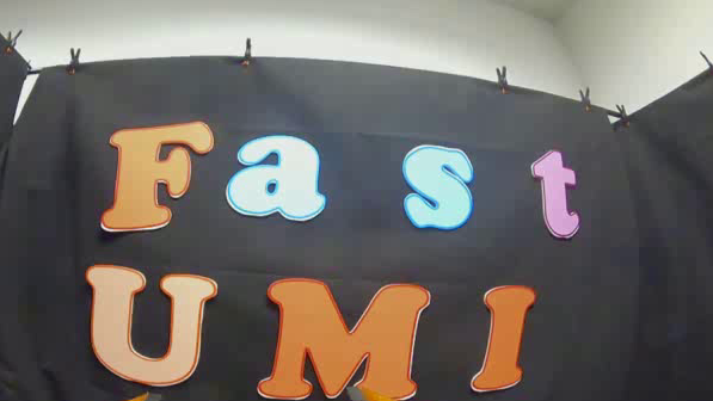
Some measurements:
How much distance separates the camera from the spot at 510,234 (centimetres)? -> The spot at 510,234 sits about 76.8 centimetres away.
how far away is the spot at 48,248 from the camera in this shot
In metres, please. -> 0.606 metres, roughly.
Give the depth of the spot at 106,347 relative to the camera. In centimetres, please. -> 56.4 centimetres or so.
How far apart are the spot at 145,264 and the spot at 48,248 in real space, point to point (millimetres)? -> Estimated: 249 millimetres.
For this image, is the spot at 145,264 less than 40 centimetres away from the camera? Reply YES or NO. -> NO
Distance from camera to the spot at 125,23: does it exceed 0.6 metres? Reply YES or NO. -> YES
